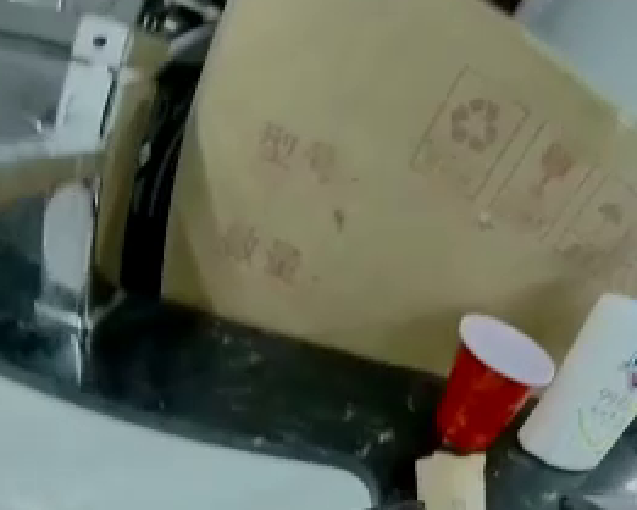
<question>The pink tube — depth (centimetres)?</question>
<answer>not in view</answer>
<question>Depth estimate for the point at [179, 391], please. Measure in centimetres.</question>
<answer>23.5 cm</answer>
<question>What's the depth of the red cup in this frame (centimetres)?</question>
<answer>20.2 cm</answer>
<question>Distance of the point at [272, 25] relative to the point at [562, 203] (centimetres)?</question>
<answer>22.4 cm</answer>
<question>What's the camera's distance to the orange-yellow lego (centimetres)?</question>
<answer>not visible</answer>
